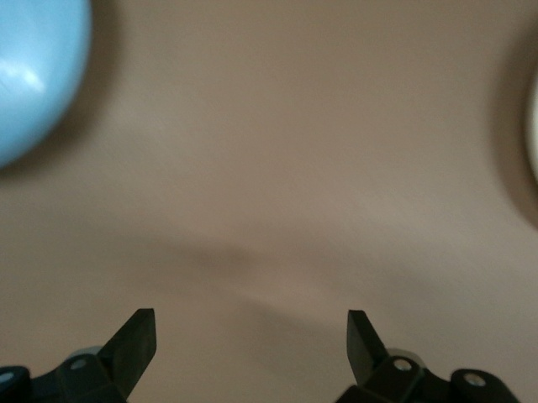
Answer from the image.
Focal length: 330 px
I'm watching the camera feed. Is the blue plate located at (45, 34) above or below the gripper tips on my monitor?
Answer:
above
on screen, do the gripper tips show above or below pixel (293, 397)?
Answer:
above
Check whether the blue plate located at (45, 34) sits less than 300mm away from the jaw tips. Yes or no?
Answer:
yes
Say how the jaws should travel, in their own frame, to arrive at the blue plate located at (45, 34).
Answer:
132mm left, 166mm up, 54mm forward
